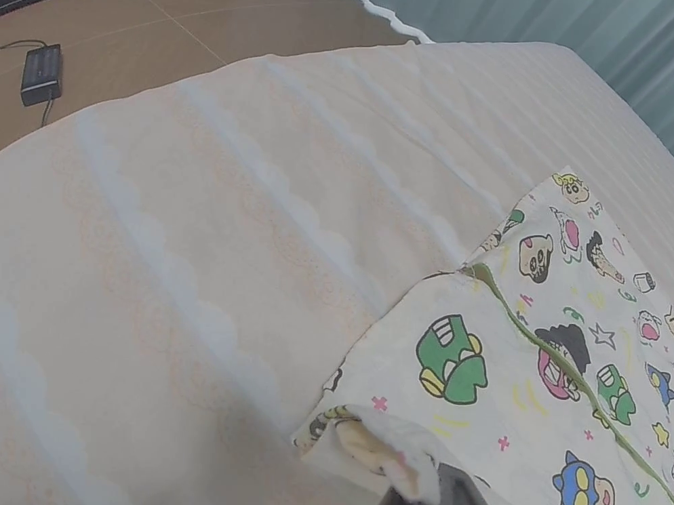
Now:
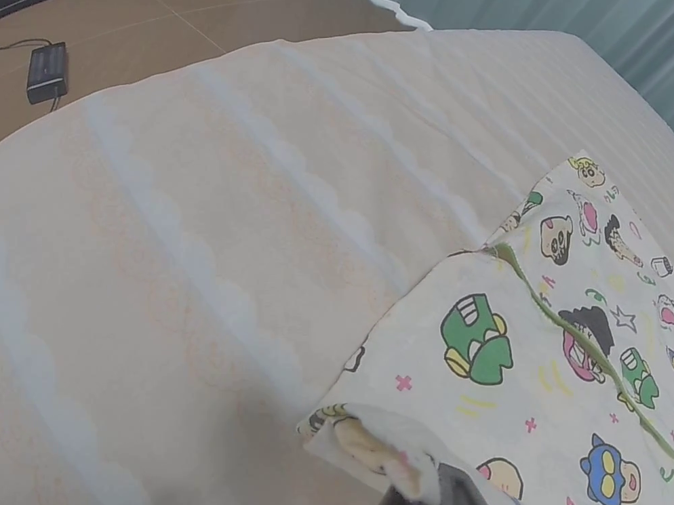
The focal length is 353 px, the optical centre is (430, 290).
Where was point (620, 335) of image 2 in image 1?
[597, 352]
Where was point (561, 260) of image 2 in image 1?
[540, 278]
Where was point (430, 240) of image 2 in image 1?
[409, 261]
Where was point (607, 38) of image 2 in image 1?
[601, 49]
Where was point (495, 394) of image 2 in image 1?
[468, 413]
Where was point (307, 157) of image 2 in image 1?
[291, 178]
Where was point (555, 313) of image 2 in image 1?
[531, 332]
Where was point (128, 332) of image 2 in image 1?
[116, 352]
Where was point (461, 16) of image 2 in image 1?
[455, 26]
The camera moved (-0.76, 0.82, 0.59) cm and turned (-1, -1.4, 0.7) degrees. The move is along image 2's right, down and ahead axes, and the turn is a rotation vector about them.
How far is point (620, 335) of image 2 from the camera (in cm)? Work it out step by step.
Match in image 1: (597, 352)
Lens distortion: too large to triangulate
Depth by eye: about 25.4 cm
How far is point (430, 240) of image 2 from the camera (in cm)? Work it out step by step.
Match in image 1: (409, 261)
Lens distortion: small
Without the rotation = (409, 261) rotated by (1, 1.4, -0.7) degrees = (417, 255)
Parallax in y = 255 - 240 = 15 px
Pixels from centre = 255 - 290 = -35 px
Depth = (focal length * move down - pixels from centre * move ahead) / parallax = (353 * 0.82 - (-35) * 0.59) / 15 = (289.46 - (-20.65)) / 15 = 310.11 / 15 = 20.7 cm
